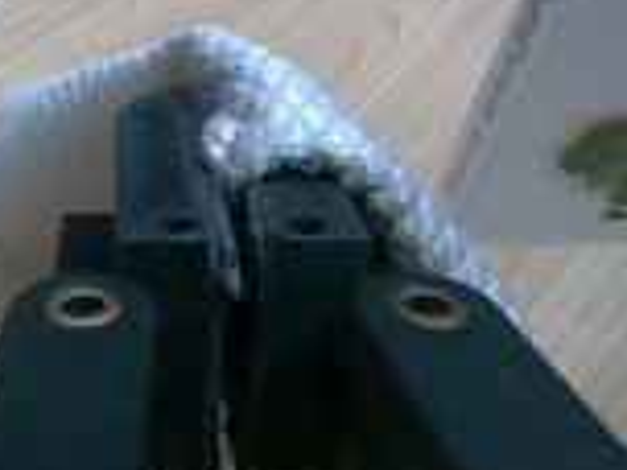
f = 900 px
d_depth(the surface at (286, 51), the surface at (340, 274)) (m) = 0.321
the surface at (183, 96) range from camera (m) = 0.110
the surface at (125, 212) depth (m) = 0.082
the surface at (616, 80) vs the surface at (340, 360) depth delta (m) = 0.093
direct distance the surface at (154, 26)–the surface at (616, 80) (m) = 0.269
